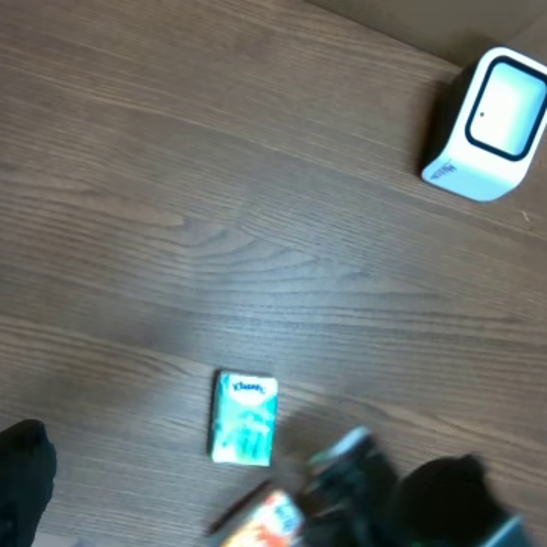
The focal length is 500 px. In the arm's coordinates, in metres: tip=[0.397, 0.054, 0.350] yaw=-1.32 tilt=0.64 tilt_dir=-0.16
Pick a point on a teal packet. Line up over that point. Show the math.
Teal packet: pixel (245, 407)
Going straight down, the gripper lands at: (176, 359)
Error right in the image ≈ 0.056 m
Error up in the image ≈ -0.039 m
Image right, in the arm's axes = (cos(yaw), sin(yaw)) = (cos(-1.32), sin(-1.32)) = (0.248, -0.969)
Image up, in the arm's axes = (-sin(yaw), cos(yaw)) = (0.969, 0.248)
Move = error right × image right + error up × image up = 0.056 × (0.248, -0.969) + (-0.039) × (0.969, 0.248) = (-0.024, -0.064) m
Target = tip + move = (0.397, 0.054) + (-0.024, -0.064) = (0.373, -0.010) m
Length of the move = √((-0.024)² + (-0.064)²) = 0.068 m
Lined up before the move (within 0.02 m)? 0.068 ≥ 0.02, so no
